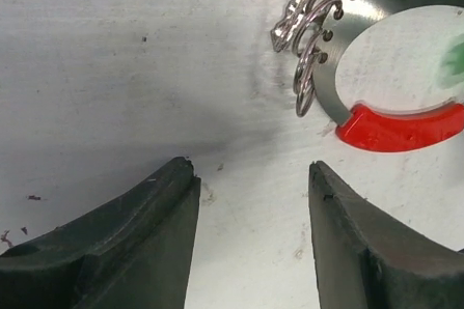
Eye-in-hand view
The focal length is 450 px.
Prompt: If the camera swivels sideways, in which direction, right or left, is the red curved segment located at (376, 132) lost before it is ever centred?
Options: right | left
Response: left

Prompt: Ignoring the half of the frame that the red curved segment is missing from, which half remains to look at, left or right?
Options: right | left
Response: right

